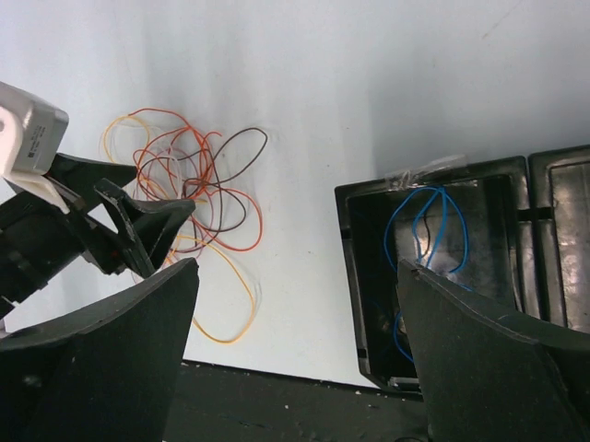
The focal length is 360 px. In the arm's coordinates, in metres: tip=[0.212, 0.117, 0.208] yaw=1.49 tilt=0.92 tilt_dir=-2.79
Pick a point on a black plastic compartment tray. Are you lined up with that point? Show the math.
Black plastic compartment tray: pixel (489, 191)
Where the gripper would land if lowered straight down: (403, 227)
Offset right in the picture ≈ 0.066 m
Offset up in the picture ≈ 0.030 m
Picture right, in the arm's axes = (cos(yaw), sin(yaw)) = (cos(1.49), sin(1.49)) = (0.081, 0.997)
Picture up, in the arm's axes = (-sin(yaw), cos(yaw)) = (-0.997, 0.081)
Move = offset right · picture right + offset up · picture up = 0.066 · (0.081, 0.997) + 0.030 · (-0.997, 0.081) = (-0.025, 0.068) m
Goal = tip + move = (0.212, 0.117) + (-0.025, 0.068) = (0.187, 0.185) m
Length of the move = √((-0.025)² + 0.068²) = 0.072 m
Lined up (within 0.02 m)? 0.072 ≥ 0.02, so no
